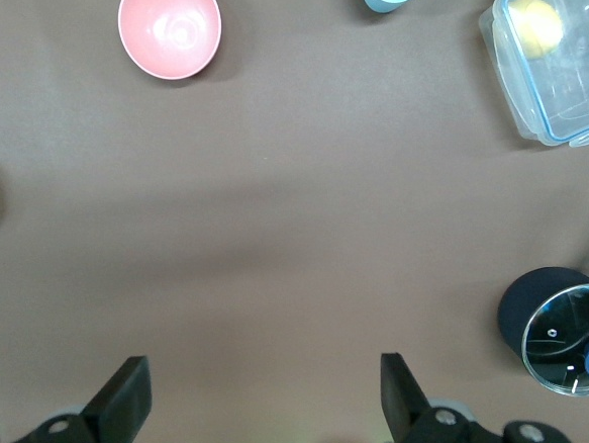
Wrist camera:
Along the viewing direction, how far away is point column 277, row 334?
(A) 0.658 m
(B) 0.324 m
A

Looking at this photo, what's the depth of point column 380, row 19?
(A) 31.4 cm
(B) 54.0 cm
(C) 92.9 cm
B

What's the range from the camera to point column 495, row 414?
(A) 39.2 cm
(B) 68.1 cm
B

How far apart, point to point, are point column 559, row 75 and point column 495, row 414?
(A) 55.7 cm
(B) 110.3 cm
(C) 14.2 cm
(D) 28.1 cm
A

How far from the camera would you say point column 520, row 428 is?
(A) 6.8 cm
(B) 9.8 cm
B

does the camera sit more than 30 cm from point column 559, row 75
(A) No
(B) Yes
B

